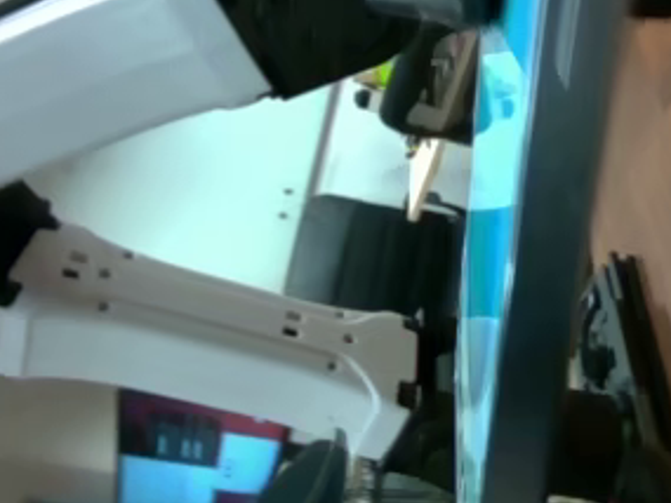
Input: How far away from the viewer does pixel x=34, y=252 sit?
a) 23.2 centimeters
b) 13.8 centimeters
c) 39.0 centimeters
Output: c
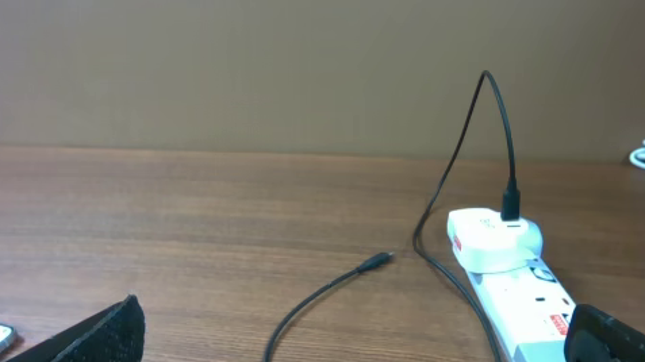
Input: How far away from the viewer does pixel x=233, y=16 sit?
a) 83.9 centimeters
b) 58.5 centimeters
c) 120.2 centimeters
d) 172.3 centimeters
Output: b
